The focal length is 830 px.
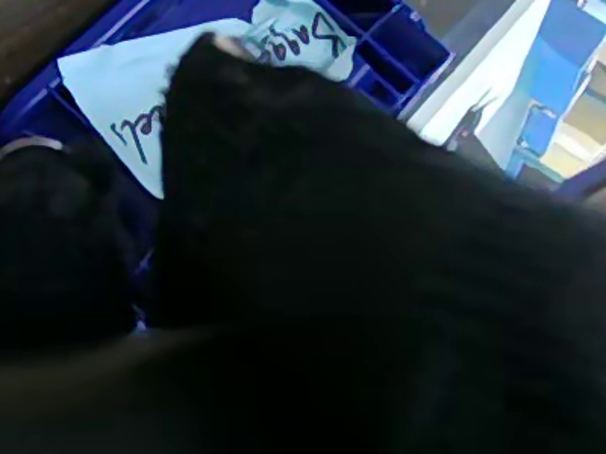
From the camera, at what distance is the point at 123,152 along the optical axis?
371 mm

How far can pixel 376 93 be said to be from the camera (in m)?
0.422

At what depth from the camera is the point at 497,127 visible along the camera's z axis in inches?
36.57

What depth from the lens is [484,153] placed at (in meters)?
0.900
